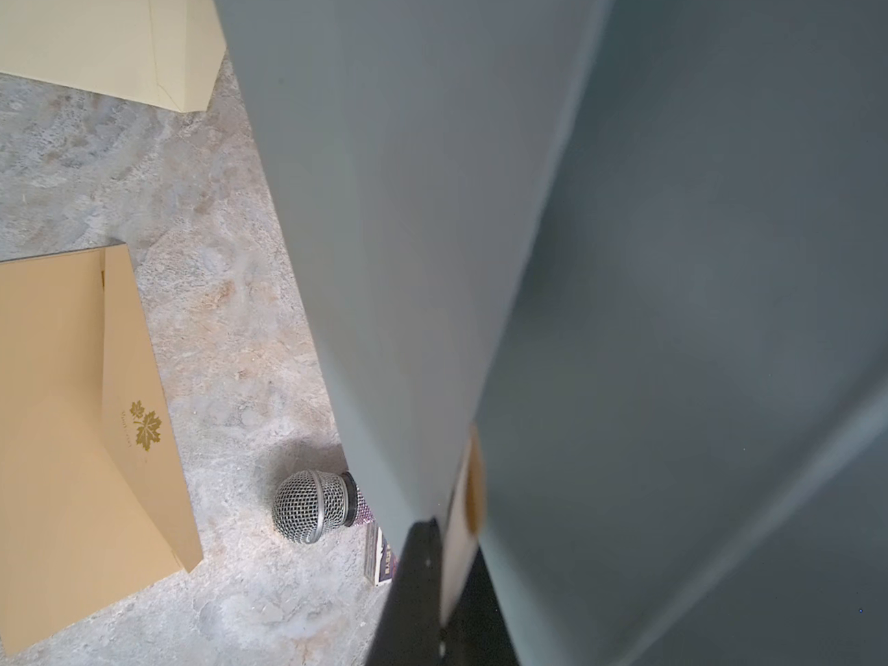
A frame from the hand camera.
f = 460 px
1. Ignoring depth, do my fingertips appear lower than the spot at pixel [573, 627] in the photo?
No.
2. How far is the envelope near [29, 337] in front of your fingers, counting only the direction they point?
Still 17.3 centimeters.
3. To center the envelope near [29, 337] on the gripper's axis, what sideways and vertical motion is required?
You'd move 25.5 centimeters left and 6.7 centimeters down.
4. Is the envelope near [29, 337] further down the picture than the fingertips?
No.
